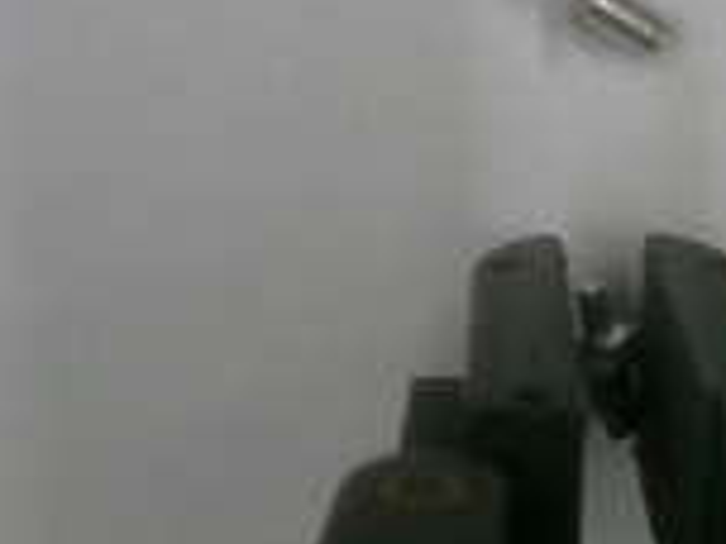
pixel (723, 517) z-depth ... 6 centimeters
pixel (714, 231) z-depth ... 11 centimeters
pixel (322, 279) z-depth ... 12 centimeters
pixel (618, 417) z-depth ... 9 centimeters
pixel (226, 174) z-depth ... 12 centimeters
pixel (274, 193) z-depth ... 12 centimeters
